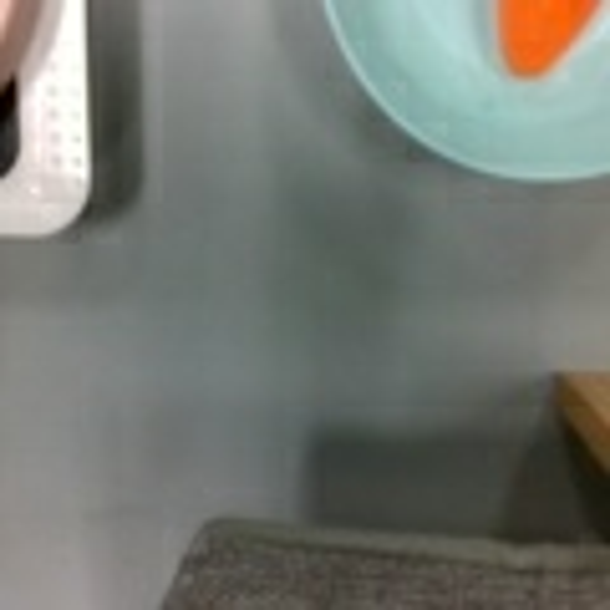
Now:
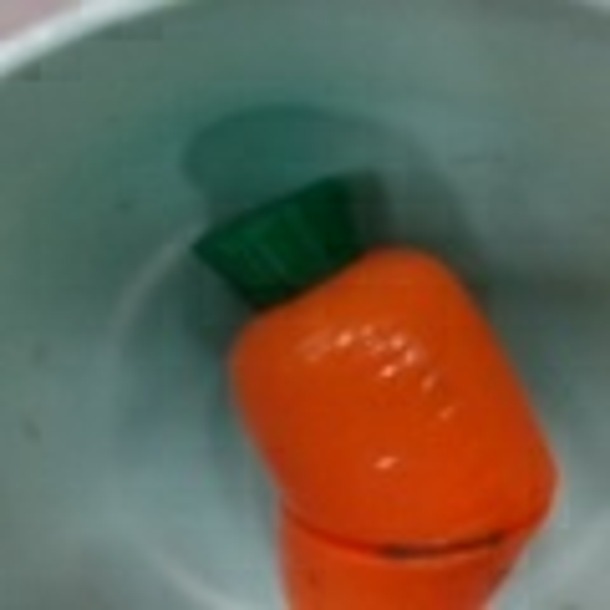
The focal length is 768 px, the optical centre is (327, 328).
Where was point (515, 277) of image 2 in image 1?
out of view
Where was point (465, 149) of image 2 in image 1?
out of view
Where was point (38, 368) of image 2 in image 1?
out of view
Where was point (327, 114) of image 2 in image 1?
out of view
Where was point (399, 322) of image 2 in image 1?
out of view
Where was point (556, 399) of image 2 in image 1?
out of view
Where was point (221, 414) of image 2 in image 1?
out of view
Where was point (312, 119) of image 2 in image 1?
out of view
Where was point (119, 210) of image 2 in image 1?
out of view
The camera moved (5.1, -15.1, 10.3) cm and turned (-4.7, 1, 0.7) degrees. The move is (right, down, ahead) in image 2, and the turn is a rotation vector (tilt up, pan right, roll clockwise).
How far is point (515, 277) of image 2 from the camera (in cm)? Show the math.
Match in image 1: out of view, so can't triangulate
Estimated depth ~ 11.6 cm
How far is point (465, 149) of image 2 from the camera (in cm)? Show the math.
Match in image 1: out of view, so can't triangulate
Estimated depth ~ 10.5 cm
